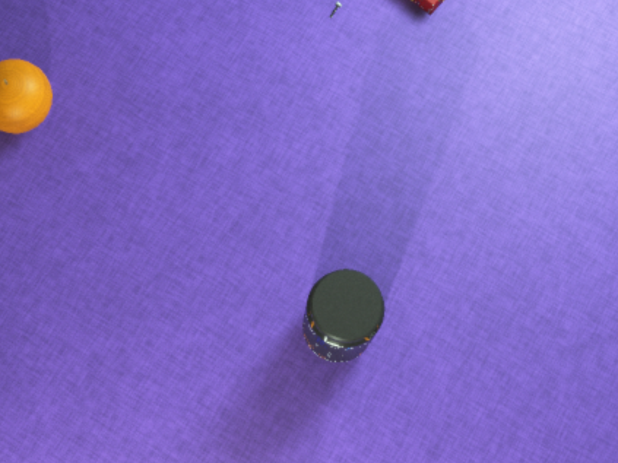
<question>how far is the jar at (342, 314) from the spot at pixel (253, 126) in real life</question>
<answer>280 mm</answer>
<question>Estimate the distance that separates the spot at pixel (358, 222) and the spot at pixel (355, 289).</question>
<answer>170 mm</answer>
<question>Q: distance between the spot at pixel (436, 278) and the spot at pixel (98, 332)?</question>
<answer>356 mm</answer>
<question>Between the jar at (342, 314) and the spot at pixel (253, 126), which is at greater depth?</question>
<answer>The spot at pixel (253, 126)</answer>
